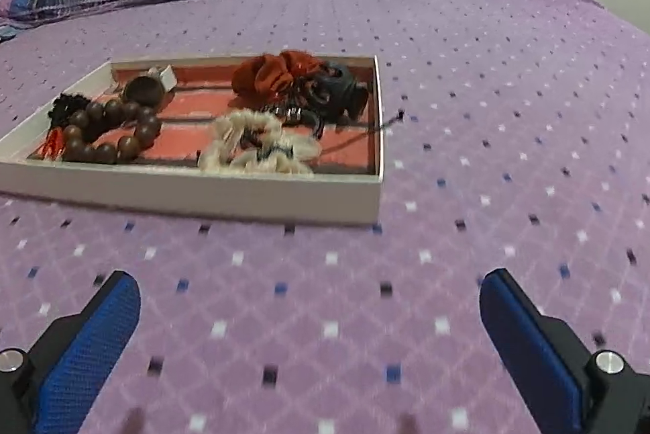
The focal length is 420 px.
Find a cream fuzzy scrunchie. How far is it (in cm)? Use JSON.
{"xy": [285, 150], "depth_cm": 29.9}
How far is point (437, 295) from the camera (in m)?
0.20
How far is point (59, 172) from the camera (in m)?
0.27
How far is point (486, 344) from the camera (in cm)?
16.5
